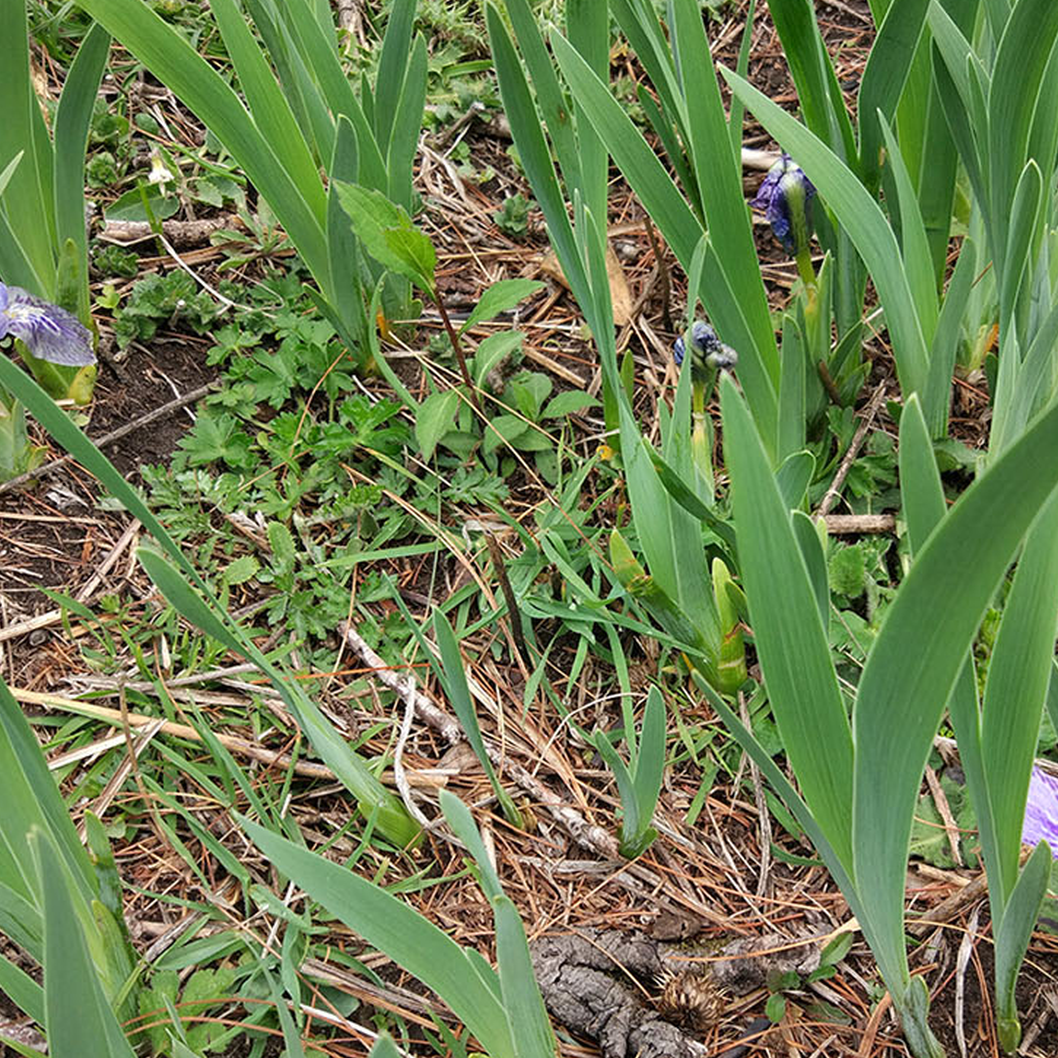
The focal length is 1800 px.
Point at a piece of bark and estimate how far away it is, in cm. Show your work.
Location: (647, 997)
Endpoints: (543, 1001), (813, 966)
Span in pixels = √((813 − 543)² + (1001 − 966)²) = 272 px
Real span ≈ 9.2 cm
Depth = focal length × real span / span in pixels = 1800 × 9.2 / 272 = 60.9 cm
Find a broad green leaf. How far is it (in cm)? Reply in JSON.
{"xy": [955, 623], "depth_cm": 45.9}
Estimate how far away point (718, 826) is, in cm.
66.0
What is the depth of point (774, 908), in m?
0.64
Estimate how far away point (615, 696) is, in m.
0.69
